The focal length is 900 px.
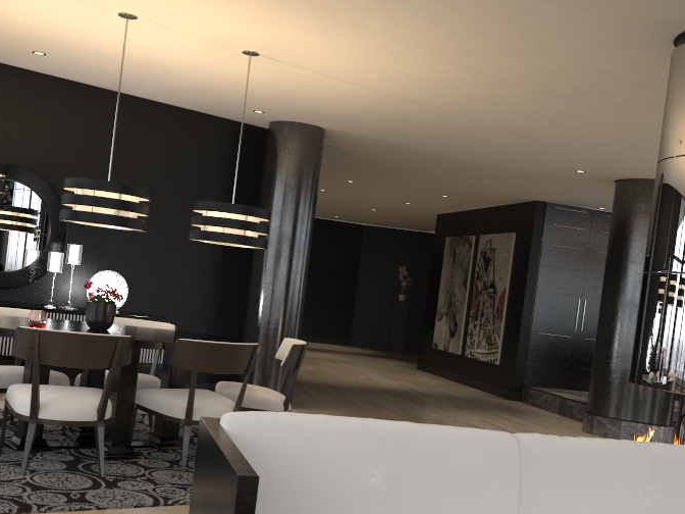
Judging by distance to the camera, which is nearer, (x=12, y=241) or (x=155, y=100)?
(x=12, y=241)

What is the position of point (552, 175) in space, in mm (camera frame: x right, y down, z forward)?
(2319, -888, 9985)

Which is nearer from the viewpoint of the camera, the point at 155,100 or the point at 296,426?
the point at 296,426

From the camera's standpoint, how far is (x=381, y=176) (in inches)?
465

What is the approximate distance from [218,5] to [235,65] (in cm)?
141

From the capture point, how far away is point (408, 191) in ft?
42.7

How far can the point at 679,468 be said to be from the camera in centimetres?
300

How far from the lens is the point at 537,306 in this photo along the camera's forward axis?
40.0 ft

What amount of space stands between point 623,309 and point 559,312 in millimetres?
2886

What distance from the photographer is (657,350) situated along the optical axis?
14.9ft

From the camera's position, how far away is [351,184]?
12989 mm

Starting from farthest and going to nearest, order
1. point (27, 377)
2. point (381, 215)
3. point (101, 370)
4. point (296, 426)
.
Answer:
point (381, 215)
point (101, 370)
point (27, 377)
point (296, 426)

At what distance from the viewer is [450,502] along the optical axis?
275cm

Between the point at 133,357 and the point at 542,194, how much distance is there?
7.34m

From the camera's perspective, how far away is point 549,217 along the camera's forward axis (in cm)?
1226

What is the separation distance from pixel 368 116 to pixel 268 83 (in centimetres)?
117

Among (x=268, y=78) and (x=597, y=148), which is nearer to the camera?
(x=268, y=78)

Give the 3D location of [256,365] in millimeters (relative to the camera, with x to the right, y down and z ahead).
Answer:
(-825, 1041, 8570)

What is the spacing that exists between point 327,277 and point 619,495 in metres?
17.1

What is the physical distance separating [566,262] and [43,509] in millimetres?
9384

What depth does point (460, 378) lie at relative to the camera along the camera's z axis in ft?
45.4

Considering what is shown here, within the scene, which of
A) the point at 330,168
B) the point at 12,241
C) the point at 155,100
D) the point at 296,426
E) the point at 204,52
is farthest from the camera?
the point at 330,168

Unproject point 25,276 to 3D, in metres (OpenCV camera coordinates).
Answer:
(-2.72, 0.17, 7.75)
